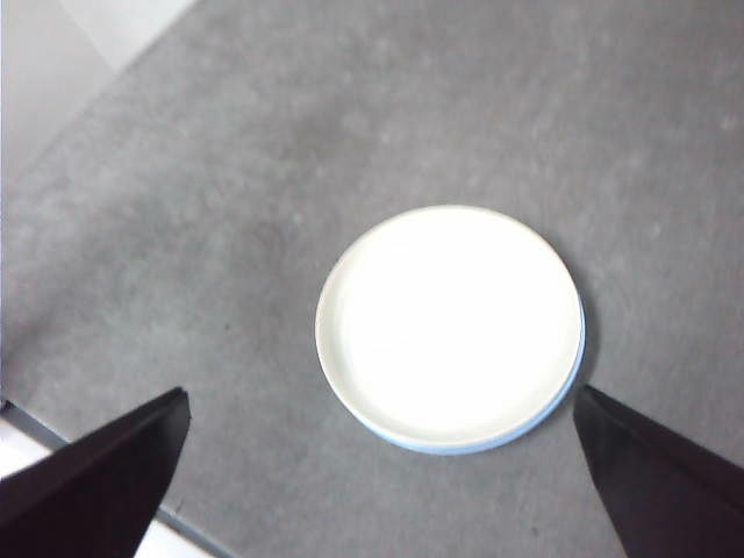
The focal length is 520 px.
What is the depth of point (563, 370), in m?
0.370
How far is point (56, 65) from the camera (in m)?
1.207
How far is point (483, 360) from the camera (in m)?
0.406
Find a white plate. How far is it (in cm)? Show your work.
Pixel: (450, 316)
Edge pixels: (333, 388), (567, 271)
Size in pixels = √((567 − 333)² + (388 − 271)²) = 262 px
Actual size ≈ 20.1 cm
Distance from the camera = focal length × actual size ÷ size in pixels = 520 × 20.1 ÷ 262 = 39.9 cm
